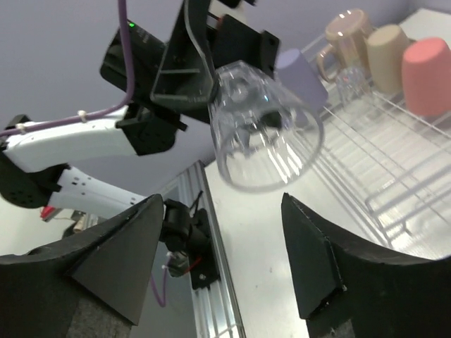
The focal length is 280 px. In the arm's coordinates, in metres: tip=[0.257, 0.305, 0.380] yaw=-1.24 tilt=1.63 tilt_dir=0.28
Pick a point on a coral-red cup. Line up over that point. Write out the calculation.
Coral-red cup: pixel (426, 60)
Spot straight below the gripper: below the image
Gap right in the image ≈ 0.204 m
Gap up in the image ≈ 0.297 m
Image right, in the arm's axes = (cos(yaw), sin(yaw)) = (cos(-1.24), sin(-1.24)) = (0.325, -0.946)
Image up, in the arm's axes = (-sin(yaw), cos(yaw)) = (0.946, 0.325)
Move = gap right · image right + gap up · image up = 0.204 · (0.325, -0.946) + 0.297 · (0.946, 0.325) = (0.347, -0.096) m
Goal = tip + move = (0.257, 0.305) + (0.347, -0.096) = (0.604, 0.209) m
Distance to move = √(0.347² + (-0.096)²) = 0.360 m
Lined up to begin with (within 0.02 m)? 0.360 ≥ 0.02, so no
